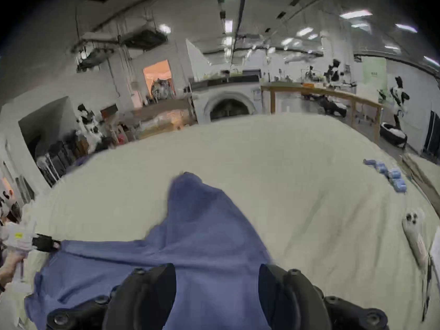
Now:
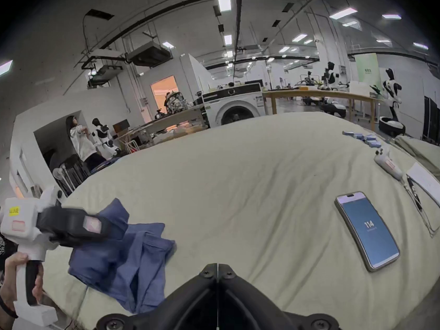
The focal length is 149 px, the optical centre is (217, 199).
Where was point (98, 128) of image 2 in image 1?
[83, 115]
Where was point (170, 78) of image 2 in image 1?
[164, 62]
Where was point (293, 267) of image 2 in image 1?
out of view
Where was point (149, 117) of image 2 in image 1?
[139, 101]
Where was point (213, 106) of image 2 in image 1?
[202, 96]
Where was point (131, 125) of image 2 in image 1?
[120, 109]
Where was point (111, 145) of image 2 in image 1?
[96, 131]
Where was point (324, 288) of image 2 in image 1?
out of view
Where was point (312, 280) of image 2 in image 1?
out of view
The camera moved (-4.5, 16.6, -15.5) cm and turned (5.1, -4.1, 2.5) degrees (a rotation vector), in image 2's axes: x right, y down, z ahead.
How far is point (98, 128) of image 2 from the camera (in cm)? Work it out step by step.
In image 1: (83, 115)
Lens distortion: too large to triangulate
Estimated depth: about 269.3 cm
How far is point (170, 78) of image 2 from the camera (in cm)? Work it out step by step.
In image 1: (164, 62)
Lens distortion: too large to triangulate
Estimated depth: about 459.3 cm
